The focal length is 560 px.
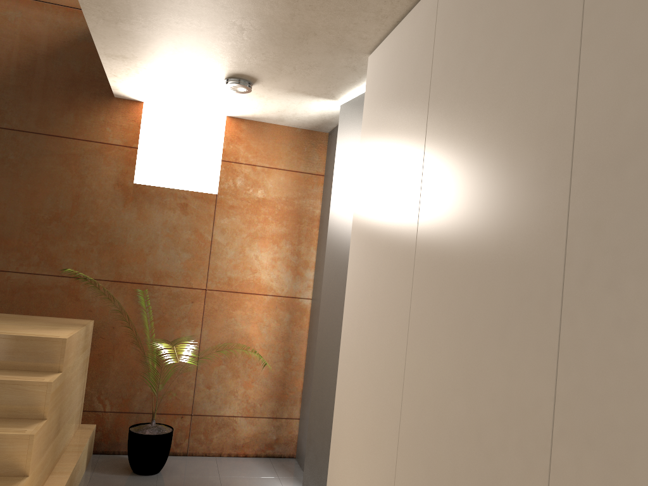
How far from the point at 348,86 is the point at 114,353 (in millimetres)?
2449

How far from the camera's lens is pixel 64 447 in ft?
10.9

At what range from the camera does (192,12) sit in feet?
8.42

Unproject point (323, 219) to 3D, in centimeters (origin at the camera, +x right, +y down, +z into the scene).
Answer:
(-1, -18, 428)

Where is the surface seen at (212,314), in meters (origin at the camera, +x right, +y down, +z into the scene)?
(-0.83, 0.53, 4.16)

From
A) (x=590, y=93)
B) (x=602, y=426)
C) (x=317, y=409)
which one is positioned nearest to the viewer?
(x=602, y=426)

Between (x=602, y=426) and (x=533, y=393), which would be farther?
(x=533, y=393)

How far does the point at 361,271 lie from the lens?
8.40ft

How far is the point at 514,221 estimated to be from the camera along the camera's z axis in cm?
142

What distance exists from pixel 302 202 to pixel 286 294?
72 centimetres

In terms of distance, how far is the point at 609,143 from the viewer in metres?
1.13

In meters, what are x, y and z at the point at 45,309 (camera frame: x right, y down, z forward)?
(-1.92, 0.46, 3.87)

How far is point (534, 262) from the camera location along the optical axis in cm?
132

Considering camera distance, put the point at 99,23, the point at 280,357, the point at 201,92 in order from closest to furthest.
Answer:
1. the point at 99,23
2. the point at 201,92
3. the point at 280,357

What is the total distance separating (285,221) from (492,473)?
3106mm

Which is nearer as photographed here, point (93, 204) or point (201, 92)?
point (201, 92)

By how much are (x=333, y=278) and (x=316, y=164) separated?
4.28ft

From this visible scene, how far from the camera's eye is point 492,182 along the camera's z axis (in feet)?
5.07

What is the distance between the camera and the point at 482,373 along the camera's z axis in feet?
4.86

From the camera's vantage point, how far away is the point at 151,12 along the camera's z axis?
2.61 m

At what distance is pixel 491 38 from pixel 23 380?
255 centimetres

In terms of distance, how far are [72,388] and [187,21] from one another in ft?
7.28

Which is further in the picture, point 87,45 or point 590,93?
point 87,45
